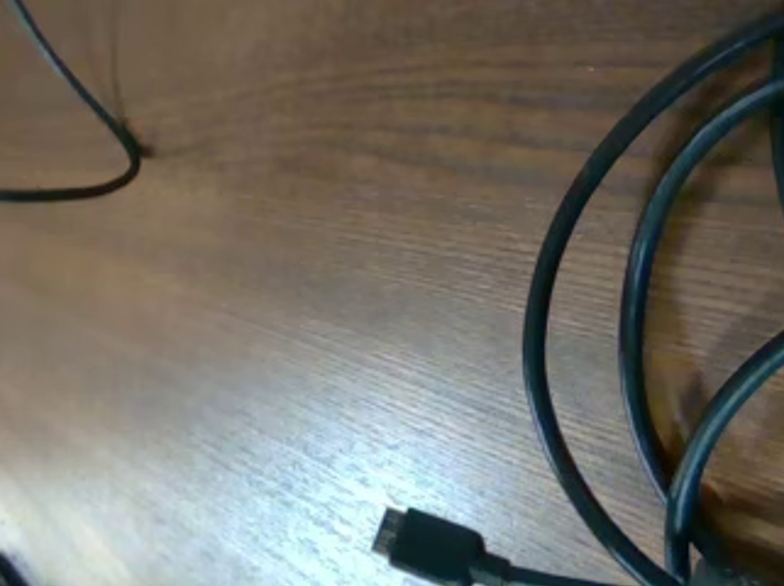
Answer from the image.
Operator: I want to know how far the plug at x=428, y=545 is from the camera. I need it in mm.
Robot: The distance between the lens and the plug at x=428, y=545 is 190 millimeters.
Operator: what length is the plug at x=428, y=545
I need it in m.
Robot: Measured along its longest side, the plug at x=428, y=545 is about 0.032 meters.
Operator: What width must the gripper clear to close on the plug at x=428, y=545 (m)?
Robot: Edge to edge, the plug at x=428, y=545 spans 0.014 meters.
